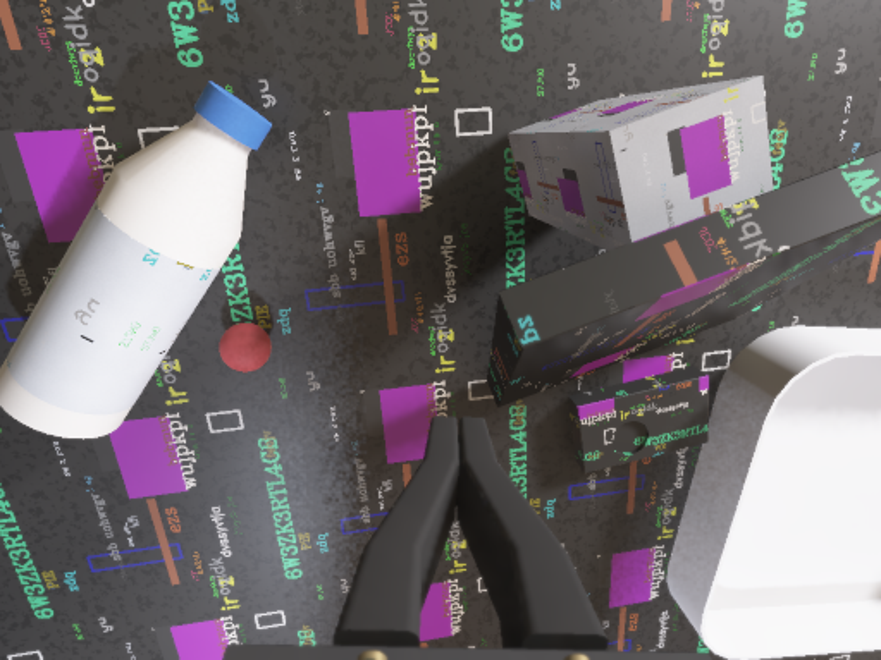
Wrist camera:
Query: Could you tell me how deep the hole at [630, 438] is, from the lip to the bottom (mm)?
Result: 3
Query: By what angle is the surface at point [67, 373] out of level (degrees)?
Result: 3
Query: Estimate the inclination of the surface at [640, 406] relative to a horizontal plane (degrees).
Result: 0
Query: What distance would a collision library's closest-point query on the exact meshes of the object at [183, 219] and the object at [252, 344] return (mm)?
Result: 20
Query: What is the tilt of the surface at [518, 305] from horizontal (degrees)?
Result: 35
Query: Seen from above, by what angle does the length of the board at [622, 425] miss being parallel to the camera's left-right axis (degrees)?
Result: 10
